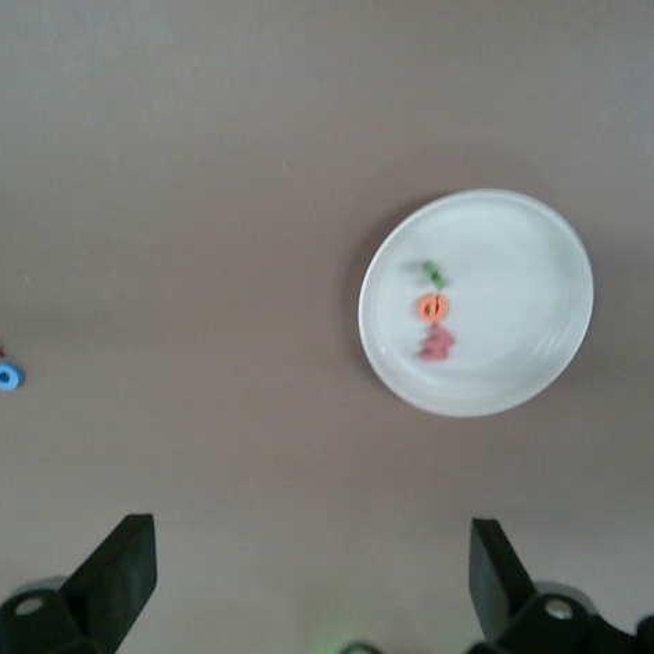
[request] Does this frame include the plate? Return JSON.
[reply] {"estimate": true}
